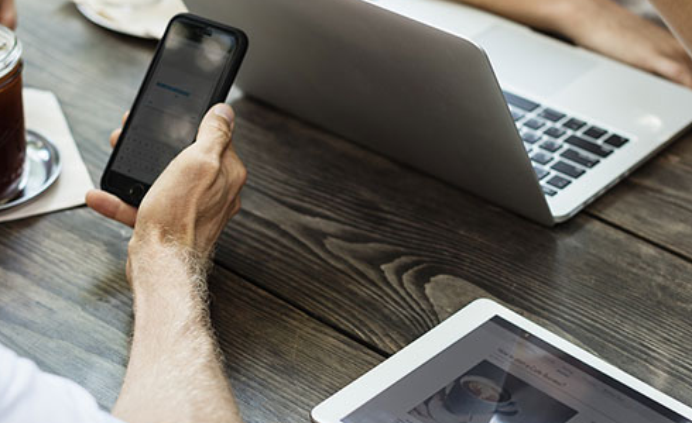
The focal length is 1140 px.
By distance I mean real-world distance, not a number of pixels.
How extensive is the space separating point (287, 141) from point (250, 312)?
11.1 inches

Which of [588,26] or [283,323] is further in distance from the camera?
[588,26]

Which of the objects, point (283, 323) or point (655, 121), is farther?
point (655, 121)

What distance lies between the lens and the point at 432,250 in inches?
40.3

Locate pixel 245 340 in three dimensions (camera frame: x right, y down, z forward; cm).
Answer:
(-8, 10, 91)

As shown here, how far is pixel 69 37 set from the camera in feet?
4.34

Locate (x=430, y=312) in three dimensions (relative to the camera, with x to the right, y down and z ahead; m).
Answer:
(0.07, 0.08, 0.95)

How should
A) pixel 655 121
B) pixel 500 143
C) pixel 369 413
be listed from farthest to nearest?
pixel 655 121, pixel 500 143, pixel 369 413

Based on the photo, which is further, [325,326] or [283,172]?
[283,172]

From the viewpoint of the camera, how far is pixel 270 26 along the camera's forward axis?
3.61 ft

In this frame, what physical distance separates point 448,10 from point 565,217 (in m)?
0.44

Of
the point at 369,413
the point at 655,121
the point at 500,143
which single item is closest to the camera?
the point at 369,413

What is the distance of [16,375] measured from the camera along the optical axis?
0.63 meters

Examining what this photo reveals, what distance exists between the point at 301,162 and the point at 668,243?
358mm

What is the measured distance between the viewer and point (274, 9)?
42.3 inches

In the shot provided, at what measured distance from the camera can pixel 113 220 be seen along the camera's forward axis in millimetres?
1040

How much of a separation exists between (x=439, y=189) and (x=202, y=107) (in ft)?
0.81

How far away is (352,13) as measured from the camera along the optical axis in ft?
3.24

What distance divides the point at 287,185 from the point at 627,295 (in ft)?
1.10

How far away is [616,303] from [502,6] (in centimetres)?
53

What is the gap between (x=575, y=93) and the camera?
1243mm

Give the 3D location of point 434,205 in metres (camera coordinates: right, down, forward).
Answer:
(0.08, -0.01, 1.09)

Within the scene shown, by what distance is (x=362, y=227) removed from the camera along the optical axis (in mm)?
1054
